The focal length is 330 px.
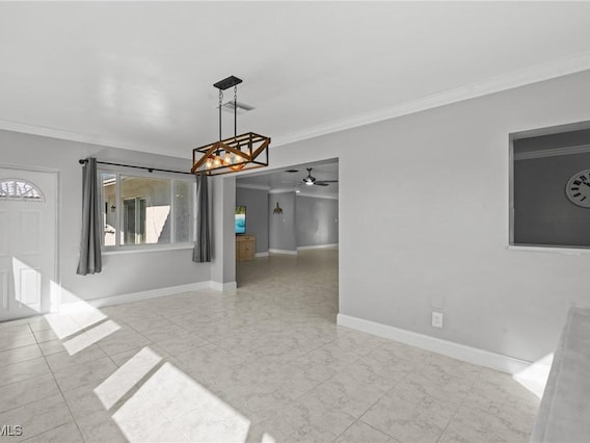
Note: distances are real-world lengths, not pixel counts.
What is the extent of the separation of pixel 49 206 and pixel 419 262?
15.8 ft

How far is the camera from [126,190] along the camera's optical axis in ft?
17.0

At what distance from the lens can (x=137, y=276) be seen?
522cm

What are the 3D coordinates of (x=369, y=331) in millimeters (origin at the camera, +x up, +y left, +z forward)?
(-1276, -861, 3841)

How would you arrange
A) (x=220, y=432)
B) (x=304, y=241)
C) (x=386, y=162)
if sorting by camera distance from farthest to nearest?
(x=304, y=241)
(x=386, y=162)
(x=220, y=432)

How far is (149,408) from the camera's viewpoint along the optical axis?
2259mm

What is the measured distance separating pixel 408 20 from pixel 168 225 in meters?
4.90

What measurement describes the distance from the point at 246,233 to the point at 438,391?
30.8 ft

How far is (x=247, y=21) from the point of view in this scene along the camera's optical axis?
6.84ft

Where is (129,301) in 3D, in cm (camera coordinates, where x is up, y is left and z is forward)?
(-126, 263, 508)

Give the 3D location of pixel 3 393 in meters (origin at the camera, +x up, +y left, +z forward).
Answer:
(-1.31, 2.21, 2.40)

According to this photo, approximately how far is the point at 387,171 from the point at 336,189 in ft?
30.9

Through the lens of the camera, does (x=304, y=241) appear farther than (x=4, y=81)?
Yes

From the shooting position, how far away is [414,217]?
11.5ft

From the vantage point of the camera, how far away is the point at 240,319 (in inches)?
169

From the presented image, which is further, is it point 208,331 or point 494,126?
point 208,331

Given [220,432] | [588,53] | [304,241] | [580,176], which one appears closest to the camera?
[220,432]

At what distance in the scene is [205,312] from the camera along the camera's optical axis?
4.60 m

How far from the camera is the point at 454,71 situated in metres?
2.81

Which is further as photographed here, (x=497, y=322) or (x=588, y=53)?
(x=497, y=322)

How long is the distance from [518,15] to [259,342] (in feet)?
11.3

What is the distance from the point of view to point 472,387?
8.70 feet

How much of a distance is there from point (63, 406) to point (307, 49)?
3116 mm
